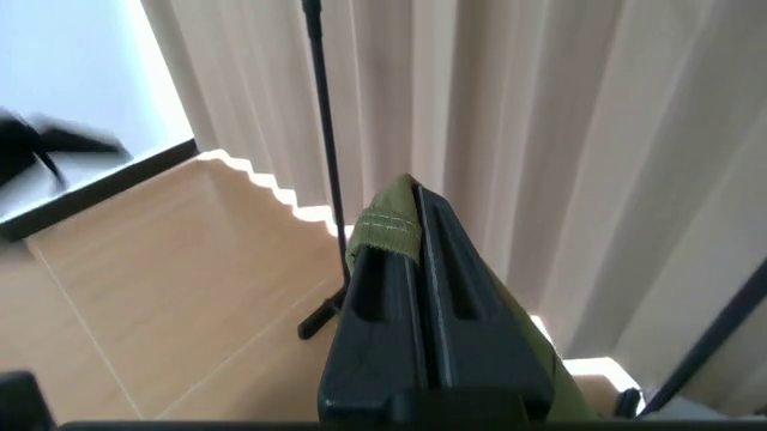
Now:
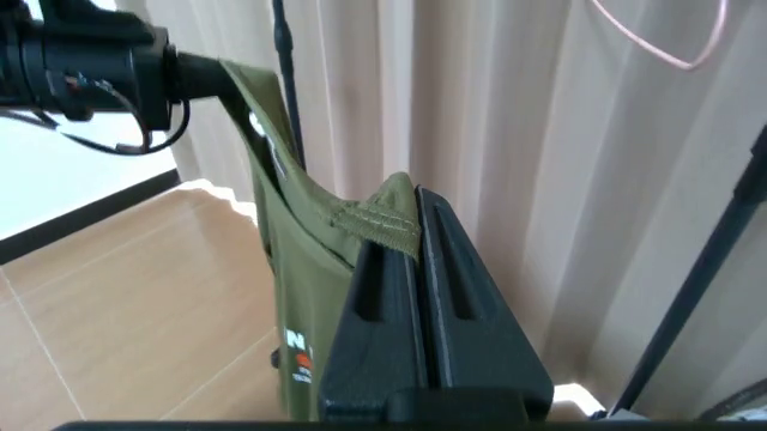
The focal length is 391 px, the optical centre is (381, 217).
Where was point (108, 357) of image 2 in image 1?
[139, 326]
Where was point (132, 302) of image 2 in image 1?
[159, 273]
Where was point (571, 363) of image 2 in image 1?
[602, 340]
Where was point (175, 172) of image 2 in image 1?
[193, 143]
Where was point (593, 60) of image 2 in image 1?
[660, 22]
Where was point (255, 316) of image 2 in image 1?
[281, 288]
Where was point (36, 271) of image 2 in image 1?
[64, 241]
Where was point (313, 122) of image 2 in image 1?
[340, 91]
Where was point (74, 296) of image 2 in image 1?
[103, 266]
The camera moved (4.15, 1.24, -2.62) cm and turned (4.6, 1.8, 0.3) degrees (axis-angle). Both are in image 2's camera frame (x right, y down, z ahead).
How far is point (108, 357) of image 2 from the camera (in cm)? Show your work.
Match in image 1: (139, 326)
Lens distortion: small
Corrected for the turn = (139, 326) rotated by (-4.6, -1.8, -0.3) degrees = (116, 365)
Disparity in x = 116 - 108 = 8 px, too small to triangulate
Estimated depth ≈ 112.4 cm
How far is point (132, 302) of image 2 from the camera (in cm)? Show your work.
Match in image 1: (159, 273)
Lens distortion: small
Corrected for the turn = (159, 273) rotated by (-4.6, -1.8, -0.3) degrees = (139, 308)
Disparity in x = 139 - 132 = 7 px, too small to triangulate
Estimated depth ≈ 128.3 cm
